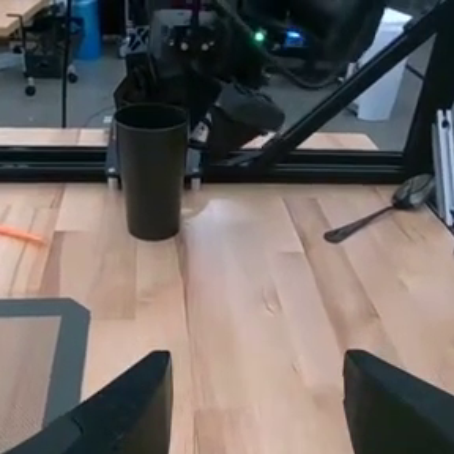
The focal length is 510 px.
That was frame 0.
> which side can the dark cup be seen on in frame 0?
left
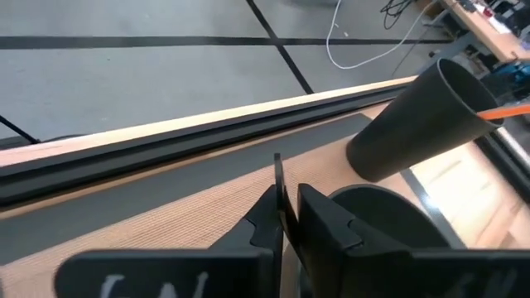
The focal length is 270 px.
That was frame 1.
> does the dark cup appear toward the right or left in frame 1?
right
